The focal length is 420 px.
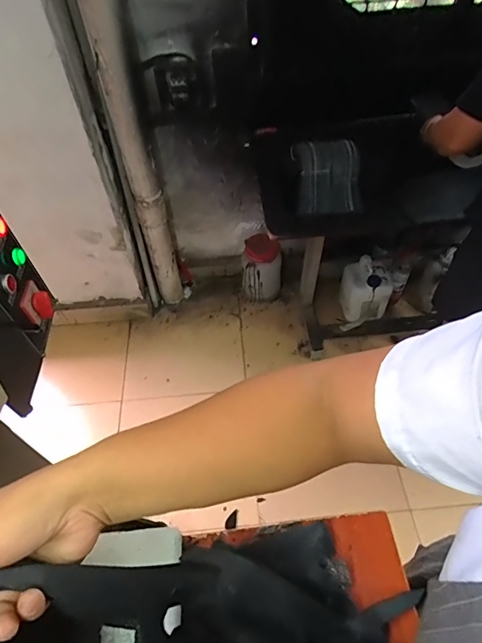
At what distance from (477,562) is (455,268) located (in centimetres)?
115.2

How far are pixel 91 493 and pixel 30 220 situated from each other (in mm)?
1383

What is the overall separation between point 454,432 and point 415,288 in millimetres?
1727

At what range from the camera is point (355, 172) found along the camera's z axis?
1053 millimetres

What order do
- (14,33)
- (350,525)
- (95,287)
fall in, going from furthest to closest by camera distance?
1. (95,287)
2. (14,33)
3. (350,525)

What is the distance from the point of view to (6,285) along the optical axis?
0.627 metres

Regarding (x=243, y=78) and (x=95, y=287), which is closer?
(x=243, y=78)

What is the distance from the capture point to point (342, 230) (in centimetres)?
122.2

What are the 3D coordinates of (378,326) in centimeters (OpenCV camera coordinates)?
(61.6, 2.3, 186.0)

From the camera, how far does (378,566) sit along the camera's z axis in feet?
1.332

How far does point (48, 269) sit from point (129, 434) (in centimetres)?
147.1

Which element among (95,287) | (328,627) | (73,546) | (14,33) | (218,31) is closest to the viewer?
(73,546)

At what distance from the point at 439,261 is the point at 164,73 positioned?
1287mm

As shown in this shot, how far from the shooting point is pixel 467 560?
23.2 cm

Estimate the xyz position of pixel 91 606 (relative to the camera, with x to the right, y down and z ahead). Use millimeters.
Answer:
(-106, 201, 294)

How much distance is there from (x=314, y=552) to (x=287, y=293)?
60.79 inches

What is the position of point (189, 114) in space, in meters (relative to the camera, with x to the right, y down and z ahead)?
(-0.160, -0.641, 1.290)

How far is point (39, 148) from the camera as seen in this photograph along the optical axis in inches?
48.29

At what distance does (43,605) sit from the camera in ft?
0.893

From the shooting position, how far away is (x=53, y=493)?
11.09 inches

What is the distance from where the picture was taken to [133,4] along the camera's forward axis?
1081mm

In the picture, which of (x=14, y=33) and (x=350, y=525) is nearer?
(x=350, y=525)
